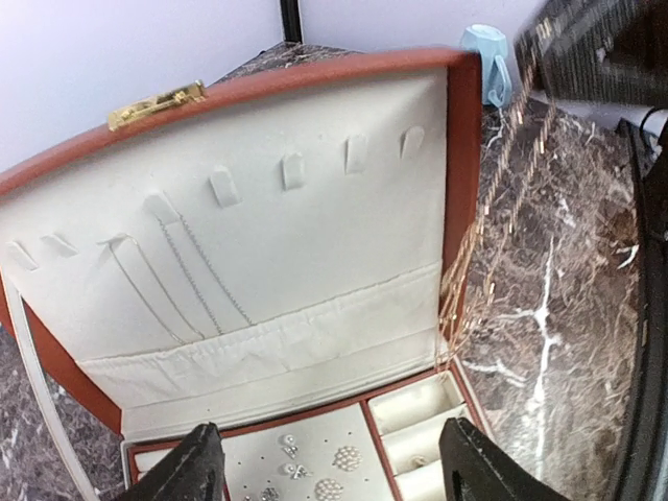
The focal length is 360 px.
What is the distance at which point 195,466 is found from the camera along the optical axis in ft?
0.25

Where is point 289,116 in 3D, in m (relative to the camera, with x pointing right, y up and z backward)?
(-0.013, 0.049, -0.124)

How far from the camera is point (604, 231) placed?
12.82 inches

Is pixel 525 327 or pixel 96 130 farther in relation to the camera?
pixel 525 327

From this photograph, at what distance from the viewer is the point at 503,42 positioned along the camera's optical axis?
0.41 m

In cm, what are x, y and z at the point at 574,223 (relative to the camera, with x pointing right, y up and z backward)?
(28.1, 3.2, -33.6)

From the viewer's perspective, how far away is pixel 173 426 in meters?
0.19

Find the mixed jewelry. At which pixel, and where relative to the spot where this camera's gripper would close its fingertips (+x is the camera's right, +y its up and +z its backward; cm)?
(347, 457), offset (1.0, -5.9, -8.2)

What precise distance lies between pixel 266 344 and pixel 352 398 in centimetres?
6.3

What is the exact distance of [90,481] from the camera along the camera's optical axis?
212mm

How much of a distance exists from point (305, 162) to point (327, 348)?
11.2 centimetres

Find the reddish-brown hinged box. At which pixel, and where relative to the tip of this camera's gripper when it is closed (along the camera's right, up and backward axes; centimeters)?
(464,157), offset (5.7, 9.4, -4.8)

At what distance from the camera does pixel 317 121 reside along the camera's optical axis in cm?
12.7

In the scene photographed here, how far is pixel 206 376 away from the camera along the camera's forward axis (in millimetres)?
190

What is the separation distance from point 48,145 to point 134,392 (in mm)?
420

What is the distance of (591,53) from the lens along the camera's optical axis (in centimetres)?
5.8

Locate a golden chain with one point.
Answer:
(455,284)

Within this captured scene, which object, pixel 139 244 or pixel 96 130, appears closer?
pixel 96 130

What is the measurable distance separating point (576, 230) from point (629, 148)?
0.894 feet

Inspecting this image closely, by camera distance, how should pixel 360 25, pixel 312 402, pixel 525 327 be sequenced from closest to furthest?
1. pixel 312 402
2. pixel 525 327
3. pixel 360 25
